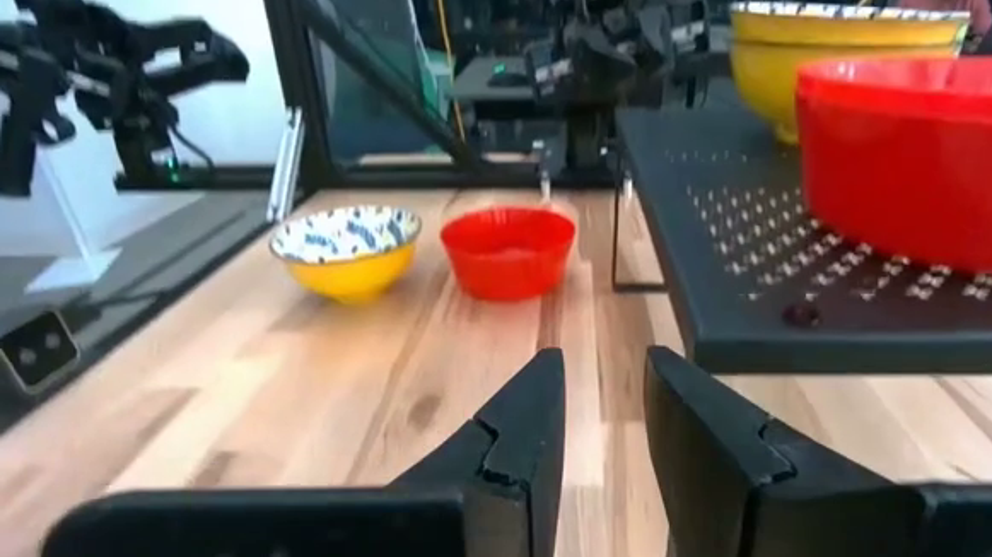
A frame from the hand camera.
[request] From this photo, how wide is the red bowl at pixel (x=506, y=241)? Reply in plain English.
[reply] 10.0 centimetres, roughly.
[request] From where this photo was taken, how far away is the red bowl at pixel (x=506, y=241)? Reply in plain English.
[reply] About 54.6 centimetres.
